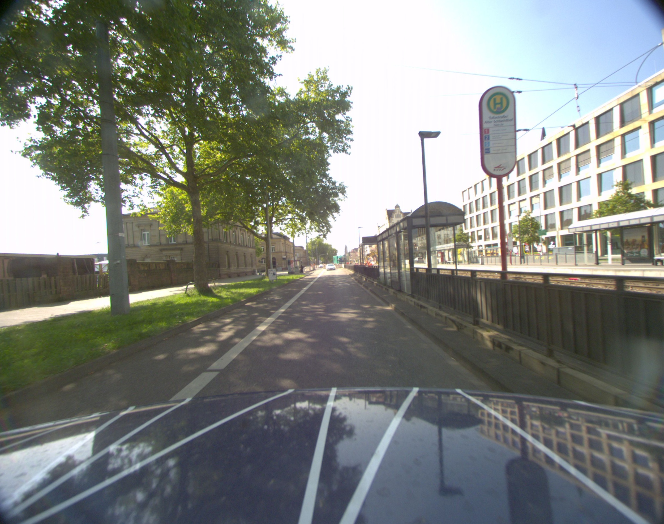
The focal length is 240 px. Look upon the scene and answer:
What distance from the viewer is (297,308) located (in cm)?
903

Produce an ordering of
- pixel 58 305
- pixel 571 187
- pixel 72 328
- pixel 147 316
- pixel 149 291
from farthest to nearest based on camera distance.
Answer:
pixel 571 187
pixel 149 291
pixel 58 305
pixel 147 316
pixel 72 328

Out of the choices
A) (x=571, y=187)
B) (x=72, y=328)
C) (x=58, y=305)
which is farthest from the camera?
(x=571, y=187)

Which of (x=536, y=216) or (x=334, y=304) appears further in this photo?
(x=536, y=216)

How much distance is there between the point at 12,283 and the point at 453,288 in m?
19.4

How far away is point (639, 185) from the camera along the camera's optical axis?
27731 millimetres

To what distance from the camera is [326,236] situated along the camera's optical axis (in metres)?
31.2

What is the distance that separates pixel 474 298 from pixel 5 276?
21112 mm

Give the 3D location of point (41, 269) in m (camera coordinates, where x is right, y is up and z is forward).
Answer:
(-16.88, -0.45, 14.22)

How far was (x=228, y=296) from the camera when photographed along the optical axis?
42.1 ft

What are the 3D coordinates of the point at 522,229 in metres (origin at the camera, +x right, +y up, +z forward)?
(27.95, 4.71, 35.30)

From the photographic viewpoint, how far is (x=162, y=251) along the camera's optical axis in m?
33.4

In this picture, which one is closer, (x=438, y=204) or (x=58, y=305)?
(x=438, y=204)

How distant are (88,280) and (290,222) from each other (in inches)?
889

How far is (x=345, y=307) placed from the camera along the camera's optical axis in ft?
28.6

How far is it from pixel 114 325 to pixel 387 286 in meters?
9.73

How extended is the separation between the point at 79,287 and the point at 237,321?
579 inches

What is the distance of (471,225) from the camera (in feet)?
203

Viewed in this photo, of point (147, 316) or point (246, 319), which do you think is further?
point (147, 316)

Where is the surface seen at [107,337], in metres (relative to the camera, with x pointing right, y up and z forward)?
(-5.25, -1.77, 5.69)

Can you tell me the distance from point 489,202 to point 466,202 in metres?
9.23

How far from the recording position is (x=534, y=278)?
47.8ft

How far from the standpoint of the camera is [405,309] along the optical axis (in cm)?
734
